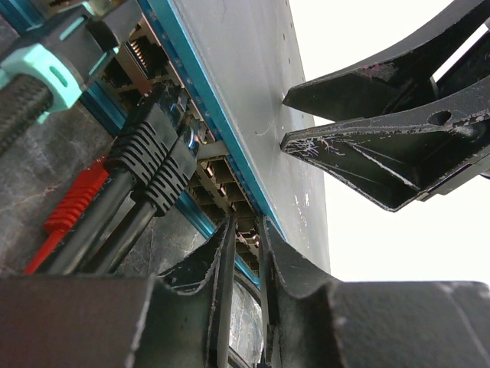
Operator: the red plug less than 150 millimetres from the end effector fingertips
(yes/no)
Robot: Yes.
